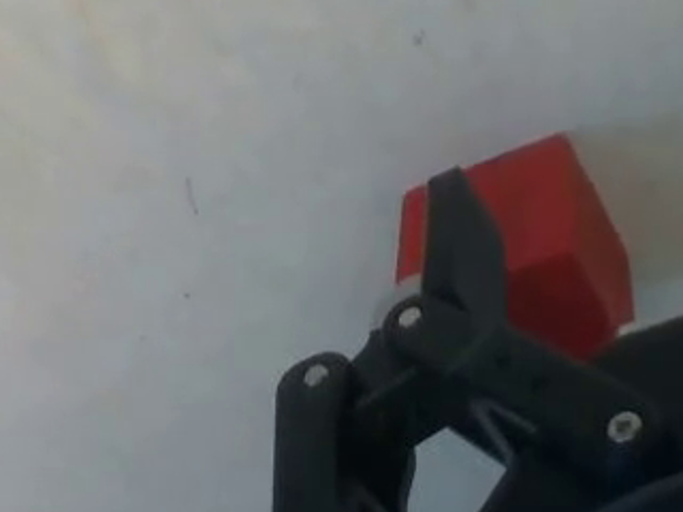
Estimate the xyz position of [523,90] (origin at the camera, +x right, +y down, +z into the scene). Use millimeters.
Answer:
(47, -43, 331)

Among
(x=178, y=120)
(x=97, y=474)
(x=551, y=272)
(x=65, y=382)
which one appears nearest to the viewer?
(x=551, y=272)

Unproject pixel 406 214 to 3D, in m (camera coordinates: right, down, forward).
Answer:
(0.017, -0.011, 0.344)

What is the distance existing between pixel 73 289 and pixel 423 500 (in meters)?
0.14

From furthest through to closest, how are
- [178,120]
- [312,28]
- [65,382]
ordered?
1. [65,382]
2. [178,120]
3. [312,28]

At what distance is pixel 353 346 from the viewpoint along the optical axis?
394mm

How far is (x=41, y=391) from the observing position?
1.375 ft

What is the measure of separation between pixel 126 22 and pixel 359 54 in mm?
57

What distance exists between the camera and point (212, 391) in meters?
0.41

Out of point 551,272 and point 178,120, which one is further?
point 178,120

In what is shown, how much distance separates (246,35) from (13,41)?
0.06m

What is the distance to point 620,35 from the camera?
1.043 ft

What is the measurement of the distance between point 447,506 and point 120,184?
0.528 ft

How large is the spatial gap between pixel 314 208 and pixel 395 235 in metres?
0.02

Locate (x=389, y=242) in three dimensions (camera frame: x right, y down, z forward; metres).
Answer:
(0.013, -0.004, 0.367)

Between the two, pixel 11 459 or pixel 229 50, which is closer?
pixel 229 50

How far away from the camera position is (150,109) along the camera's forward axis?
1.136ft

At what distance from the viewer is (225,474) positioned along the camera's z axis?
43.8cm

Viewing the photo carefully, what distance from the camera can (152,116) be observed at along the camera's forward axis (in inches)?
13.69

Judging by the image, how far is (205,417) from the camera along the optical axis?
42.1 cm

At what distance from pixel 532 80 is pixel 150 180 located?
4.25 inches

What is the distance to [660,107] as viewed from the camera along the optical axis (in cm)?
33.0

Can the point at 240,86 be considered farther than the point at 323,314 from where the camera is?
No
